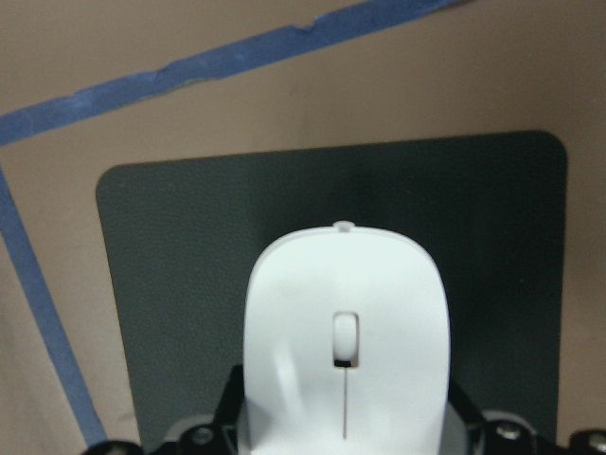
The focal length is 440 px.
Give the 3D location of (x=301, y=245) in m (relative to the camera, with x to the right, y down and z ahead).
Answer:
(-0.001, 0.005, 0.122)

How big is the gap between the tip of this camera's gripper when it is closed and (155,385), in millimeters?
73

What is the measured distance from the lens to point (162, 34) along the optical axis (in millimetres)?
150

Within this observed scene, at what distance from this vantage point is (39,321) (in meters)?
0.174

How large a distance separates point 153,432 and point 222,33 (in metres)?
0.157

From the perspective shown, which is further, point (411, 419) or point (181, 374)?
point (181, 374)

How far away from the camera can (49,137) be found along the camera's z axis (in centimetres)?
16.0

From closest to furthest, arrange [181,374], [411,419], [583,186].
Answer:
[411,419] → [583,186] → [181,374]

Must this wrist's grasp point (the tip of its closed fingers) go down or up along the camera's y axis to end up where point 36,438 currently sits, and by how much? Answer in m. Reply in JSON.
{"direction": "down", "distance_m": 0.032}

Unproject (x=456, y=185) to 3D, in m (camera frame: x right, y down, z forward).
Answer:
(0.053, -0.015, 0.153)

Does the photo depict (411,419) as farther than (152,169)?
No

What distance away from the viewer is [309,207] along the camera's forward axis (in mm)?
158

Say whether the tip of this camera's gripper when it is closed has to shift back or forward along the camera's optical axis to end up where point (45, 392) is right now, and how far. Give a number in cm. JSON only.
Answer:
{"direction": "forward", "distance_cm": 2.0}

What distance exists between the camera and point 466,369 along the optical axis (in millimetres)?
165

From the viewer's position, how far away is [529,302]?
159 mm

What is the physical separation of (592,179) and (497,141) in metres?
0.035

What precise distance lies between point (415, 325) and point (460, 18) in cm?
10.0

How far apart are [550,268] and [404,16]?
3.97 inches

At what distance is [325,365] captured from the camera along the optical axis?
12.4cm

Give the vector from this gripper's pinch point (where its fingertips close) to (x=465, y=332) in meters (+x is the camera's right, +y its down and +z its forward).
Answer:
(0.047, -0.019, 0.003)

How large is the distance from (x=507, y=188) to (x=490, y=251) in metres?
0.023

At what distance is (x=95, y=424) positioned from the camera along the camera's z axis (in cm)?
18.2

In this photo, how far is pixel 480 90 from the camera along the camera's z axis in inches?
5.79

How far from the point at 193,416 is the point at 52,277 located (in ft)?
0.256

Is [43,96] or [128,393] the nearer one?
[43,96]

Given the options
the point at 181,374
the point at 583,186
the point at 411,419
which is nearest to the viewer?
the point at 411,419

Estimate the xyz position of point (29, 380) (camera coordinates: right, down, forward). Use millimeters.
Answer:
(-113, 63, 180)
